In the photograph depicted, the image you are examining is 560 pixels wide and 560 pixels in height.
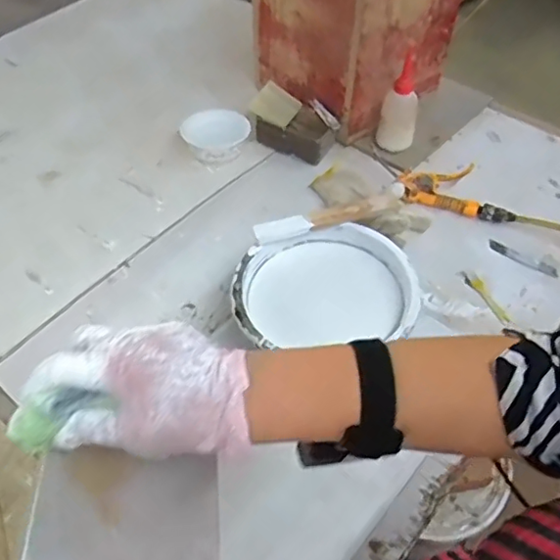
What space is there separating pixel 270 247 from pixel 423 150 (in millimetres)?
391

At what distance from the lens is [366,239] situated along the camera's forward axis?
2.447 ft

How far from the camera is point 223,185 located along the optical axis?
0.92 m

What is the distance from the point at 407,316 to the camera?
0.66m

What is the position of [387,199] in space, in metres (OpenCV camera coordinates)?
(0.144, -0.109, 0.763)

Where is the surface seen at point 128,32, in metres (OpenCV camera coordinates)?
(-0.314, -0.513, 1.175)

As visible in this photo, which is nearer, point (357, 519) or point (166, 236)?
point (357, 519)

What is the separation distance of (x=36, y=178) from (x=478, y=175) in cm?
73.5

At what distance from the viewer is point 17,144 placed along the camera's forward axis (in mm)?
996

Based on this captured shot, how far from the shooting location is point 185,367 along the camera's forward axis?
1.087 feet

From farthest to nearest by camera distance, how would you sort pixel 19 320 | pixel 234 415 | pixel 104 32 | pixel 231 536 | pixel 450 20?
pixel 104 32, pixel 450 20, pixel 19 320, pixel 231 536, pixel 234 415

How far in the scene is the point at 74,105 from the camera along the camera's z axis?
3.400 ft

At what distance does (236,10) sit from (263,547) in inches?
42.06

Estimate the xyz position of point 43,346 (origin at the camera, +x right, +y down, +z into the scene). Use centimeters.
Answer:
(-30.8, 8.6, 73.8)

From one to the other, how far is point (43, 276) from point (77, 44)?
584 mm

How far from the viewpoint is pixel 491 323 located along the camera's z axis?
29.01 inches

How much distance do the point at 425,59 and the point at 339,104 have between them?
18.8 cm

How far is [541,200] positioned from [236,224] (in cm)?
49.5

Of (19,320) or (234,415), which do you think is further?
(19,320)

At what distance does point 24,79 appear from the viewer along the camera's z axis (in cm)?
110.2

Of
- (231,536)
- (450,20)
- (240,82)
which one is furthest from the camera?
(240,82)

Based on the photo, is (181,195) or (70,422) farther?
(181,195)

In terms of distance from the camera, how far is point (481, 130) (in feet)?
3.35
